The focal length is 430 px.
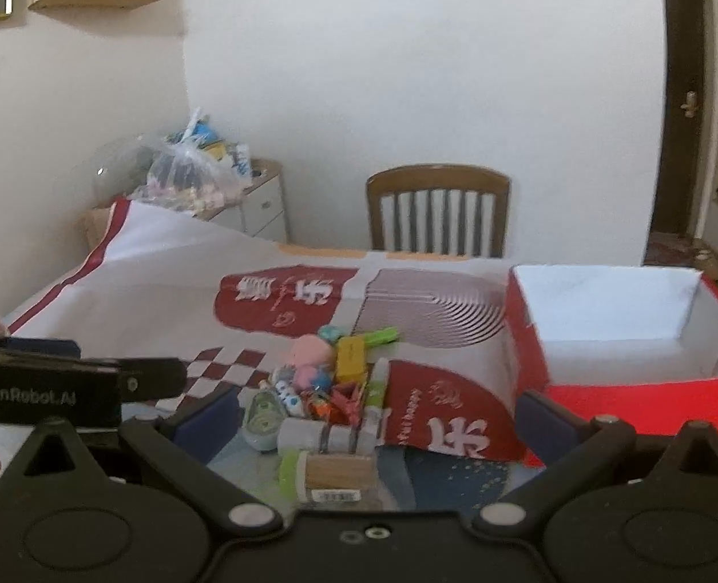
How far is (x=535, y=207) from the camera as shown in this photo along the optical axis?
1303mm

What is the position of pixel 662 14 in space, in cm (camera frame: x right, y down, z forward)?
(94.4, -88.6, 86.7)

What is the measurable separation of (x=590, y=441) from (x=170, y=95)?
5.172 feet

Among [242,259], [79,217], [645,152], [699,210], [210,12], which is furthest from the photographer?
[699,210]

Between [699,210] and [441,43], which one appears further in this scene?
[699,210]

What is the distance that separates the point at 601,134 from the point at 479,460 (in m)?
1.200

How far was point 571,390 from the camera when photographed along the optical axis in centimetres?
29.8

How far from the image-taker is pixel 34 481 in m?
0.053

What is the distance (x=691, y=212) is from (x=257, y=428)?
334.8cm

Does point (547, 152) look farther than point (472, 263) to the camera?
Yes

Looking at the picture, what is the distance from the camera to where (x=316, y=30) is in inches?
46.97

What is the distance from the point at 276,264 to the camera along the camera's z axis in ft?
2.576

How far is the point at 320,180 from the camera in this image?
1.443m

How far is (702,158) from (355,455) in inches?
127.85

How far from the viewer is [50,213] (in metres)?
0.871

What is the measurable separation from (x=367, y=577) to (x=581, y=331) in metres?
0.542

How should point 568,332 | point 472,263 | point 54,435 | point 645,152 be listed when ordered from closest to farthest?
point 54,435 → point 568,332 → point 472,263 → point 645,152

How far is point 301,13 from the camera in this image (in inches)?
46.17

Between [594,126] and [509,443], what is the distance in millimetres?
1165

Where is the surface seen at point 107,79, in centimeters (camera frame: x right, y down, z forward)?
(-74.6, -62.0, 98.1)

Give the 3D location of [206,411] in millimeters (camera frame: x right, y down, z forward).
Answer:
(-39, 31, 102)

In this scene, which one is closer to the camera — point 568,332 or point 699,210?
point 568,332

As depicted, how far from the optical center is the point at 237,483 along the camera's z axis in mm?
369
